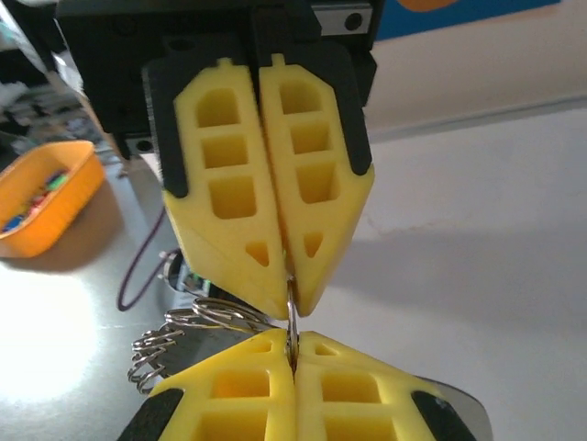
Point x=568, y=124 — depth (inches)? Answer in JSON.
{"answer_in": 22.0}
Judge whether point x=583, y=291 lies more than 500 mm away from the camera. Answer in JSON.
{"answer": false}
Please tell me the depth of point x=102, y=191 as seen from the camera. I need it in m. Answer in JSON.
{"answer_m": 0.677}
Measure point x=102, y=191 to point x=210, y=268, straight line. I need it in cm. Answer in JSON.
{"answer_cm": 67.9}
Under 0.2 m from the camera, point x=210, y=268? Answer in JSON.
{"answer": true}
